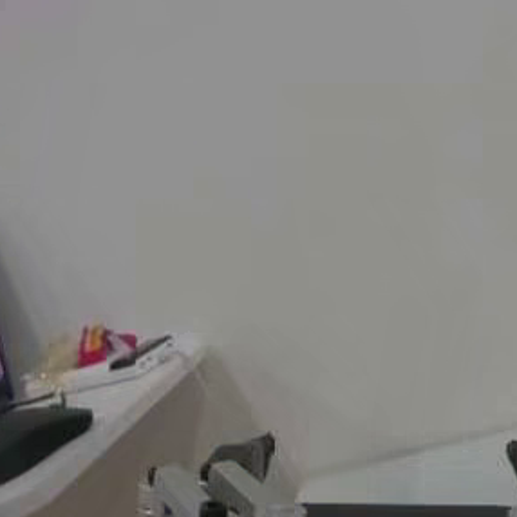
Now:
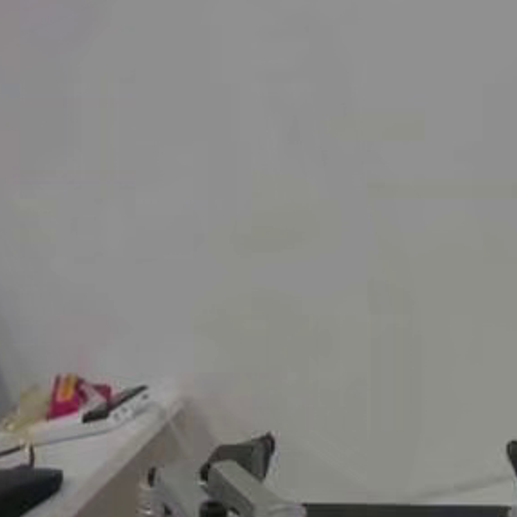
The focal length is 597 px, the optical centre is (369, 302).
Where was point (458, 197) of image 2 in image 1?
[475, 142]
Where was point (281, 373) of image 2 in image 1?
[301, 322]
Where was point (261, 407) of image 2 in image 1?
[280, 356]
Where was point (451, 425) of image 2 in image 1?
[469, 371]
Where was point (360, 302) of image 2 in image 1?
[378, 250]
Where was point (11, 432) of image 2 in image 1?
[43, 381]
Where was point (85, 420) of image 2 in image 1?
[113, 368]
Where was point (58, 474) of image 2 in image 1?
[88, 413]
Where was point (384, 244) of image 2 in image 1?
[401, 191]
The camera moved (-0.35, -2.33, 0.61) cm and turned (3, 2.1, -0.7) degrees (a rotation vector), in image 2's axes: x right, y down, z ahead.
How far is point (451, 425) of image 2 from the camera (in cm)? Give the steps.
In image 1: (469, 371)
Lens distortion: small
Corrected for the turn = (469, 371) rotated by (-3, -2.1, 0.7) degrees = (446, 404)
Parallax in y = 404 - 425 = -21 px
Pixels from centre = 404 - 302 = 102 px
Depth = (focal length × move down - pixels from centre × move ahead) / parallax = (597 × (-2.33) - 102 × 0.61) / (-21) = (-1391.01 - 62.22) / (-21) = -1453.23 / (-21) = 69.2 cm
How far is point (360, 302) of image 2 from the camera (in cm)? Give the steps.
In image 1: (378, 250)
Lens distortion: small
Corrected for the turn = (378, 250) rotated by (-3, -2.1, 0.7) degrees = (357, 281)
Parallax in y = 281 - 302 = -21 px
Pixels from centre = 281 - 302 = -21 px
Depth = (focal length × move down - pixels from centre × move ahead) / parallax = (597 × (-2.33) - (-21) × 0.61) / (-21) = (-1391.01 - (-12.81)) / (-21) = -1378.2 / (-21) = 65.6 cm
